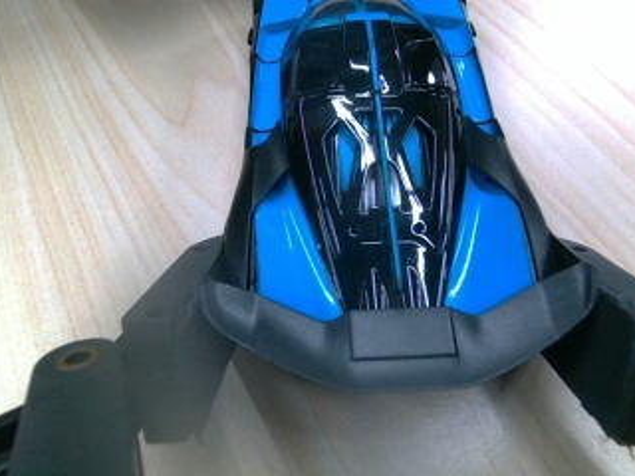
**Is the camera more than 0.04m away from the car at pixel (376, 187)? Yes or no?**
Yes

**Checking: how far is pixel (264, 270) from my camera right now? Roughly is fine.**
0.07m

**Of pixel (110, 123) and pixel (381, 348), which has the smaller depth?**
Pixel (381, 348)

